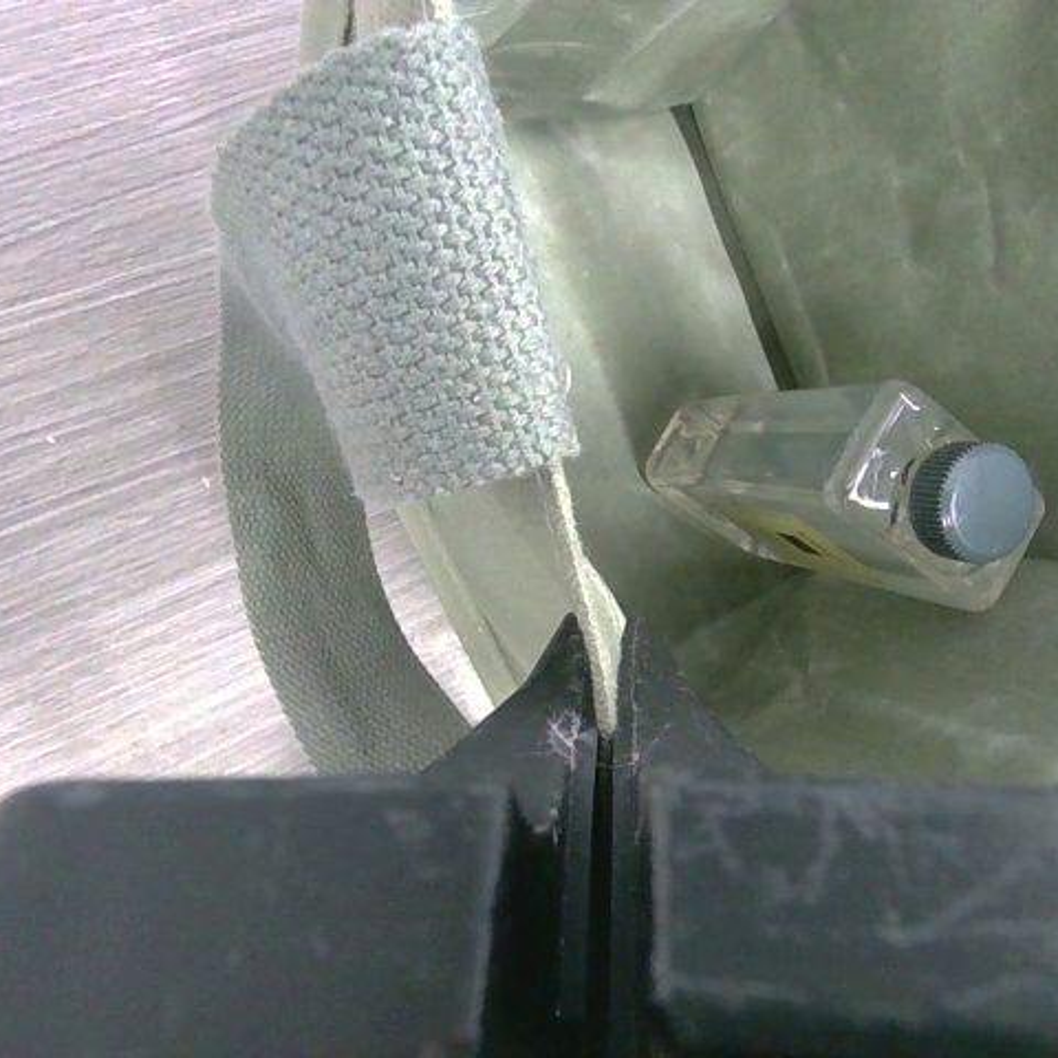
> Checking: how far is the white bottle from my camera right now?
I'd say 9.9 inches.
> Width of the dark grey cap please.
About 1.4 inches, judging by the image.
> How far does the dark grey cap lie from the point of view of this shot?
I'd estimate 9.5 inches.
